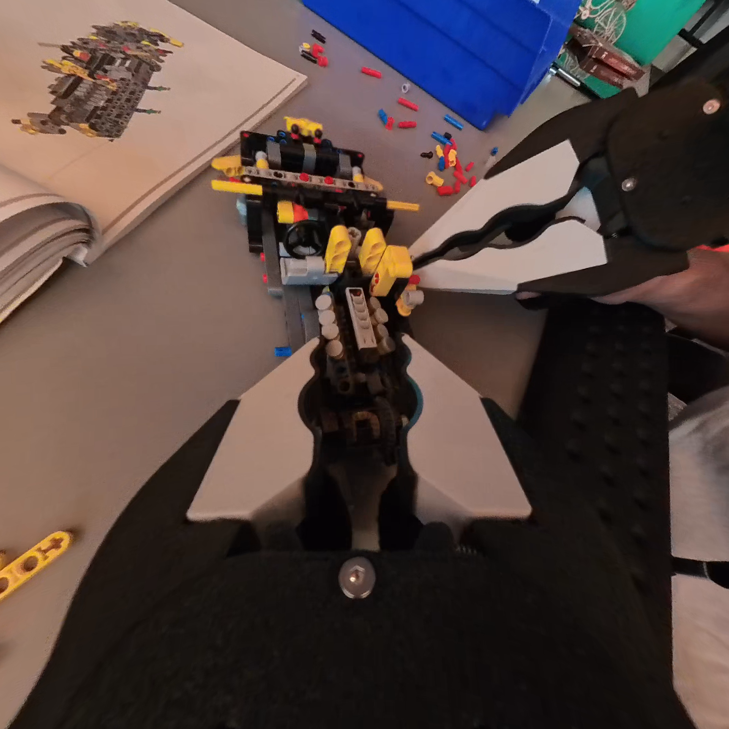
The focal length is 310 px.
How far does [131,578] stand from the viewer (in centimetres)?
5.3

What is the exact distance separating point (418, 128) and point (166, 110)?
23.3 centimetres

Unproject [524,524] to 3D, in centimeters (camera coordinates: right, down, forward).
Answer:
(3.2, 3.2, 6.2)

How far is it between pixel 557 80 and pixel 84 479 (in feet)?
2.796

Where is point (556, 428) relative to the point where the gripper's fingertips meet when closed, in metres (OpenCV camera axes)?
(0.113, 0.052, 0.028)

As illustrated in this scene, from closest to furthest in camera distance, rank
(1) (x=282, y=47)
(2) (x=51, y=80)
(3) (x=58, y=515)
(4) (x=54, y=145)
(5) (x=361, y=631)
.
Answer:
1. (5) (x=361, y=631)
2. (3) (x=58, y=515)
3. (4) (x=54, y=145)
4. (2) (x=51, y=80)
5. (1) (x=282, y=47)

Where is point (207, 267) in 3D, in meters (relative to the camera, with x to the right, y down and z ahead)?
(-0.091, -0.056, 0.177)

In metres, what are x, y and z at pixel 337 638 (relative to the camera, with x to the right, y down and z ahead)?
(-0.004, 0.039, 0.043)

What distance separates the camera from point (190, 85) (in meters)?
0.236

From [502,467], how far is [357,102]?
371 mm

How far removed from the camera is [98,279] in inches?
6.09

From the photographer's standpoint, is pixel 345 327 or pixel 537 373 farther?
pixel 537 373

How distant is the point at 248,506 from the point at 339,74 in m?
0.417

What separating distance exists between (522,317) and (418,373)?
7.17 inches

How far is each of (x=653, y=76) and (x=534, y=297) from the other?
4.394 meters

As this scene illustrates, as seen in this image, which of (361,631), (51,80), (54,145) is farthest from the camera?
(51,80)

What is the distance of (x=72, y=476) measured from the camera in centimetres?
12.0

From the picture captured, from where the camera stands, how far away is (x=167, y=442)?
135 mm

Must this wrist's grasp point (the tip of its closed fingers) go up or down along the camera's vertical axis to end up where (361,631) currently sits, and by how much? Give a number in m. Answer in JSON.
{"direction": "down", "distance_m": 0.053}

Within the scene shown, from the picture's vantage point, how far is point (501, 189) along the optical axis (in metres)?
0.154

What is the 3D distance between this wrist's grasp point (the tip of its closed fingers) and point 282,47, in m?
0.349

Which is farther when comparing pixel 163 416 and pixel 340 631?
pixel 163 416

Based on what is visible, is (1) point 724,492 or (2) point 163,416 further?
(1) point 724,492

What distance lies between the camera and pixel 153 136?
0.202m

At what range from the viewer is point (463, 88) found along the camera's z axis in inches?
13.50

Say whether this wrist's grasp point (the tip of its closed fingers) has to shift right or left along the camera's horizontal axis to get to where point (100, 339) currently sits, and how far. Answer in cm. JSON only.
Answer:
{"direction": "left", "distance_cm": 12.4}

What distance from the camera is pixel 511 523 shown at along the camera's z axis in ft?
0.203
